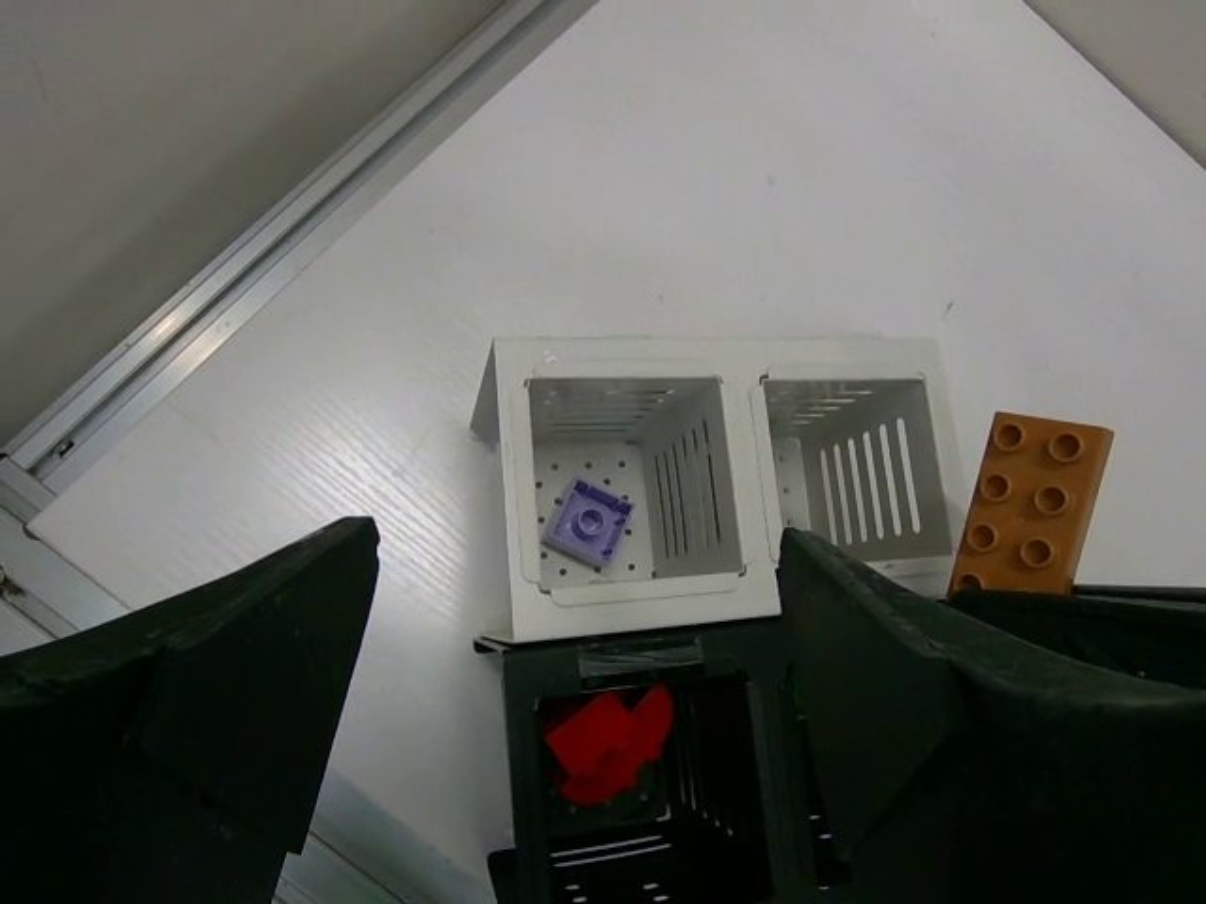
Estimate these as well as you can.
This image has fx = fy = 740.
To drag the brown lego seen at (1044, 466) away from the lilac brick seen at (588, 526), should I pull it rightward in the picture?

yes

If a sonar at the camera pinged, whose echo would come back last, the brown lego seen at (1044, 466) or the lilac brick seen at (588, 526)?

the lilac brick

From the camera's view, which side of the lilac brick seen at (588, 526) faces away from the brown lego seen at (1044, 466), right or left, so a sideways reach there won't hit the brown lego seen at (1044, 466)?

left

